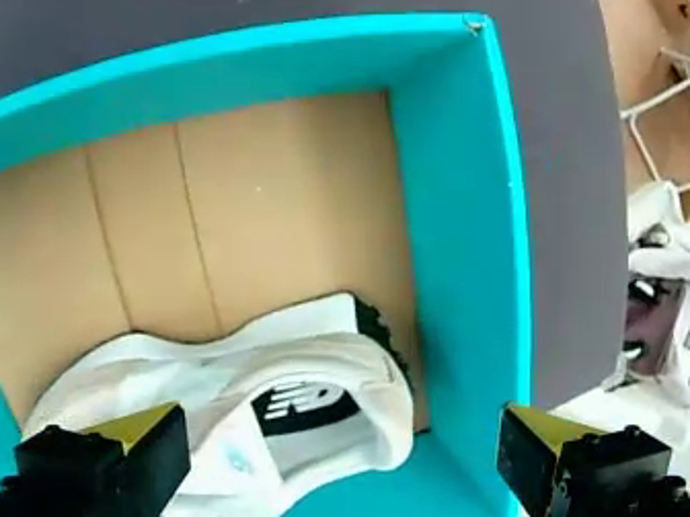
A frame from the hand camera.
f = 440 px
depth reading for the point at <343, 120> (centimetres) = 28.4
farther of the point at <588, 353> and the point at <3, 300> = point at <588, 353>
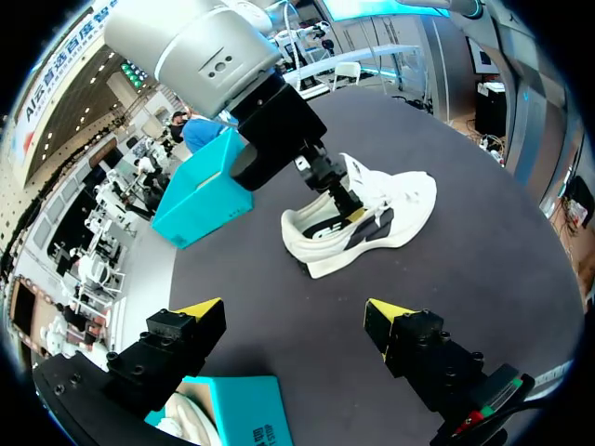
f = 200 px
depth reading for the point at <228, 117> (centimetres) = 126.7
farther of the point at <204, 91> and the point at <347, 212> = point at <347, 212>
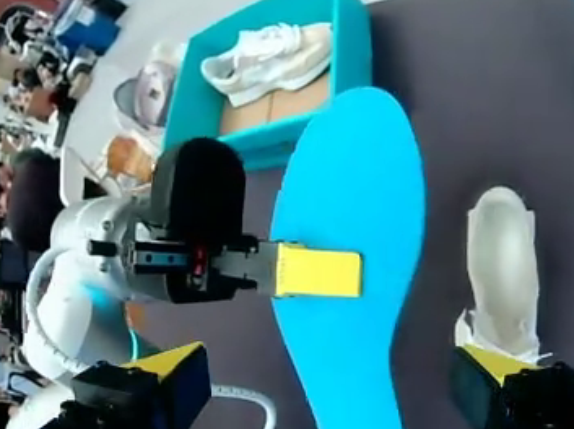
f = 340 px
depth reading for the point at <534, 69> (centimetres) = 38.6
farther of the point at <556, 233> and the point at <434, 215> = point at <434, 215>
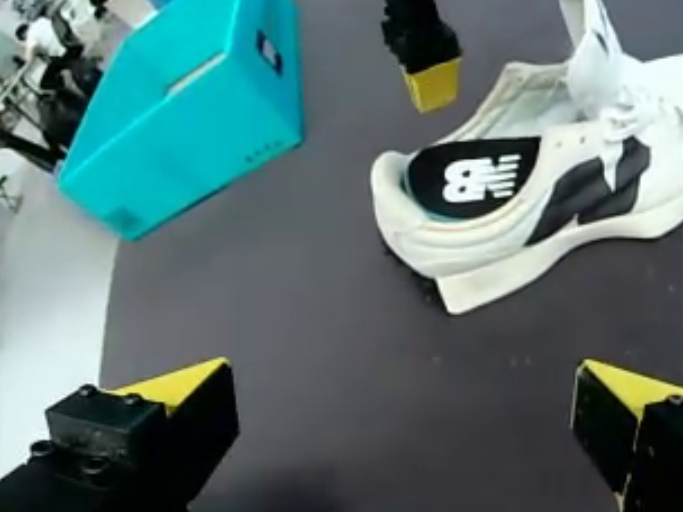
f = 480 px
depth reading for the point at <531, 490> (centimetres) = 25.1
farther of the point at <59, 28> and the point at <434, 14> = point at <59, 28>
